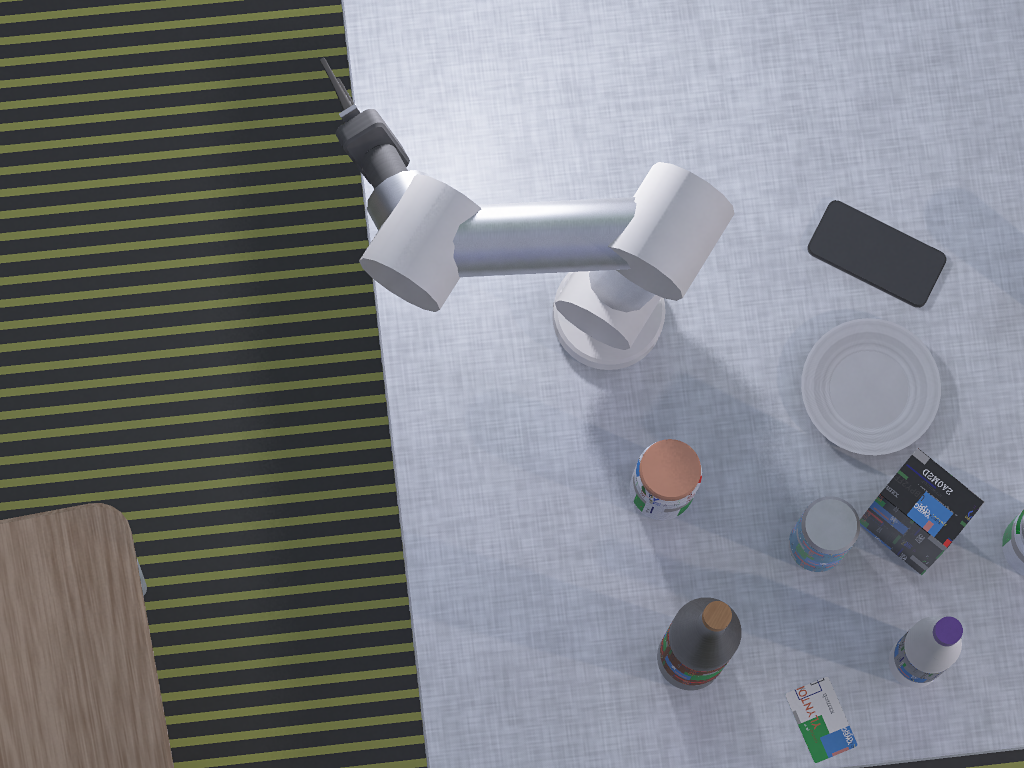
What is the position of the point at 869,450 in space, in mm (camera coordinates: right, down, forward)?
(411, 76, 3937)

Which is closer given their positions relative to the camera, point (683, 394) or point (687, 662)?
point (687, 662)

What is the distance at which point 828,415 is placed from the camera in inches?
155.60

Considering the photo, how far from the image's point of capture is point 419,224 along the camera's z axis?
3522mm

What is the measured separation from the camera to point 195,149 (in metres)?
4.65

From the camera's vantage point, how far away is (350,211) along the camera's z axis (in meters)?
4.64

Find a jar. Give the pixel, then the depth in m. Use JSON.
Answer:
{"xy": [665, 479], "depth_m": 3.817}

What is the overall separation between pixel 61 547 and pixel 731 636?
0.86 metres

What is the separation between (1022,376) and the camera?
13.072ft

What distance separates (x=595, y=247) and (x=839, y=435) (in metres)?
0.55

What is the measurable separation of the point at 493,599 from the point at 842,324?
51.7 centimetres

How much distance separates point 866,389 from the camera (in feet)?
13.02

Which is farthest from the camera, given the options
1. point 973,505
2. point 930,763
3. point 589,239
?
point 930,763

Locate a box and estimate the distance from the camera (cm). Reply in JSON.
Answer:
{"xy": [920, 512], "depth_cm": 376.6}

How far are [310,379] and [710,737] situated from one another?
37.75 inches

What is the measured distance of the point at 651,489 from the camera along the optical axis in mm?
3813

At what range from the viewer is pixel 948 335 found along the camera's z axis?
13.095ft

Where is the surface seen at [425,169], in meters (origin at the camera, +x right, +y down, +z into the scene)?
(-0.101, -0.251, 4.008)

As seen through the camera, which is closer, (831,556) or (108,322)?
(831,556)
